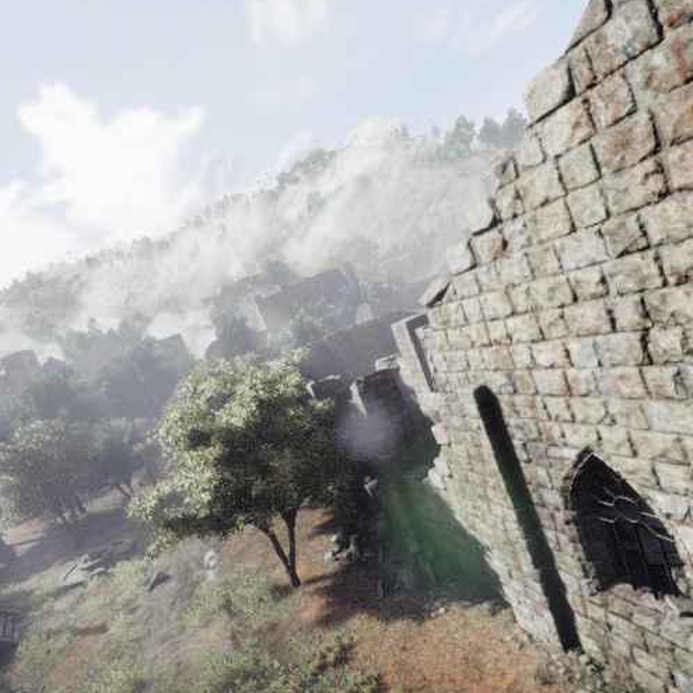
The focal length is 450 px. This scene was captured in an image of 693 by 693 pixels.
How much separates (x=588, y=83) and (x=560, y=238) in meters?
1.78

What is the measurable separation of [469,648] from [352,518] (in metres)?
9.16

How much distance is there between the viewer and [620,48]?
196 inches

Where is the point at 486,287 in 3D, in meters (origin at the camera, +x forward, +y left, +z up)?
(7.86, -2.33, 0.96)

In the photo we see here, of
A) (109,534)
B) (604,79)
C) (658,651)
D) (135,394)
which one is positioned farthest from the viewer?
(135,394)

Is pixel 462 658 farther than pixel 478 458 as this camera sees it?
Yes

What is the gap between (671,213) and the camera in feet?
16.9

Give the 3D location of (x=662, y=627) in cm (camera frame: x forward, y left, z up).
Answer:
(740, -508, -458)

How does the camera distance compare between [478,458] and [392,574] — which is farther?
[392,574]

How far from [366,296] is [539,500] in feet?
217

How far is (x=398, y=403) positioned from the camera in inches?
557

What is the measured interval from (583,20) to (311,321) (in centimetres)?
3068

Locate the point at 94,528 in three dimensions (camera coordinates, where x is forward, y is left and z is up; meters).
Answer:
(31.77, 19.17, -13.87)

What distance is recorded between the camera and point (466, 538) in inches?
464

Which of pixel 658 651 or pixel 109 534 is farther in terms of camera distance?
pixel 109 534

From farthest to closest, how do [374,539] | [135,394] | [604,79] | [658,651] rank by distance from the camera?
[135,394] → [374,539] → [658,651] → [604,79]

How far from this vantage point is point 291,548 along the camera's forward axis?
15.2m

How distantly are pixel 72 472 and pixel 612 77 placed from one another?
34.7 metres

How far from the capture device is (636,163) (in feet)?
17.2

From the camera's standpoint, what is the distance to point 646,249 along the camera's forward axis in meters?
5.50

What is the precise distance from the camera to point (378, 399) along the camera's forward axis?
547 inches

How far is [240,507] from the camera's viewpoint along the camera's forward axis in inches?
521

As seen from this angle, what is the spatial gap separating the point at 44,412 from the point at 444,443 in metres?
47.5
